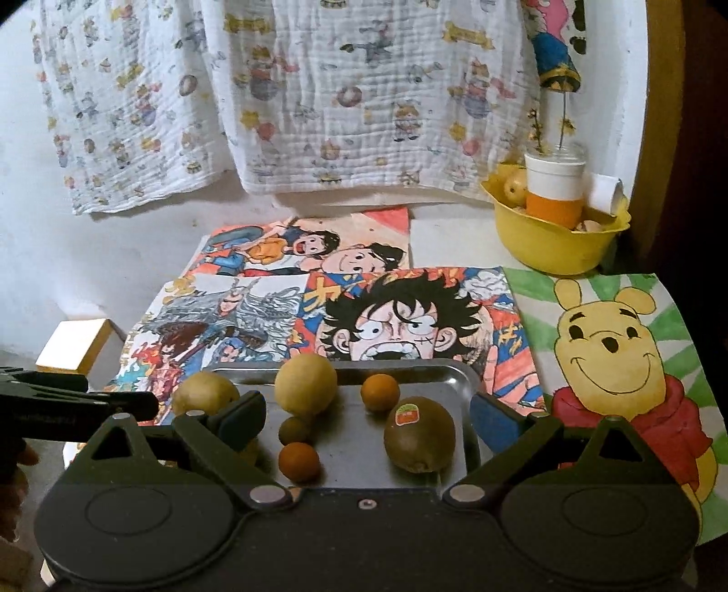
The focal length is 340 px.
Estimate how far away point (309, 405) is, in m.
0.284
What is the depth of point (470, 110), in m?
0.404
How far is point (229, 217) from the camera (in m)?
0.599
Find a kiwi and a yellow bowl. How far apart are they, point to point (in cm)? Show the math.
Kiwi: at (421, 428), depth ≈ 23.5 cm
Yellow bowl: at (542, 245), depth ≈ 37.1 cm
Difference across the image ≈ 24.1 cm
Depth difference = 37.1 - 23.5 = 13.6 cm
Straight-line distance = √(difference across the image² + depth difference²) = √(24.1² + 13.6²) = 27.7 cm
